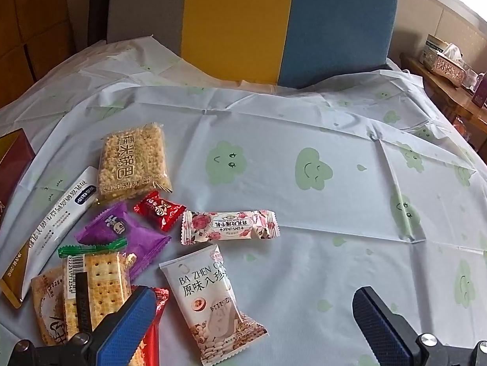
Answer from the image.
Relative to the cracker pack at (98, 288), the small red candy at (159, 211) is, in the camera's directions, 0.8 inches to the right, 2.0 inches up and 2.7 inches forward.
The displacement taking the long white sachet at (50, 237) to the white nut packet at (212, 303), expressed in the camera's left/right, up/down and forward/back, is 6.4 inches to the right, 1.6 inches down and 0.3 inches back.
Moving the rose-patterned bar over to the cracker pack at (98, 288) requires a horizontal shift in the frame to the left.
the depth move for the cracker pack at (98, 288) to reach the rice cake pack at (133, 161), relative to the camera, is farther
versus the cracker pack at (98, 288), the rose-patterned bar in camera depth: farther
the on-screen vertical direction for getting the white nut packet at (212, 303) to the rose-patterned bar is up
